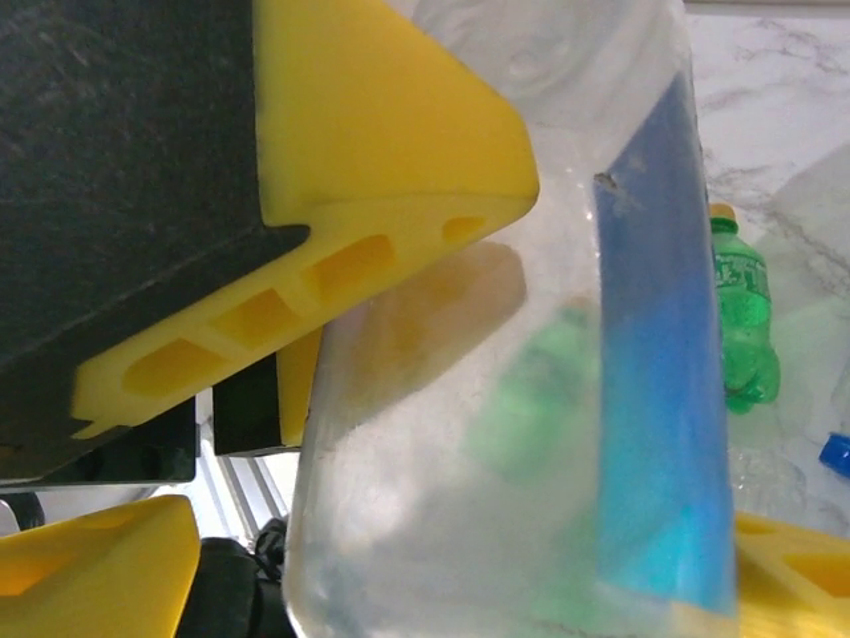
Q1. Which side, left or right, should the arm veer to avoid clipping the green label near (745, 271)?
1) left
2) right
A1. 1)

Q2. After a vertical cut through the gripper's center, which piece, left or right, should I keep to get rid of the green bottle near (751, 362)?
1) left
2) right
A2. 1)

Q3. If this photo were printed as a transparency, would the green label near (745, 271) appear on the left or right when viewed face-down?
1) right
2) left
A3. 2)

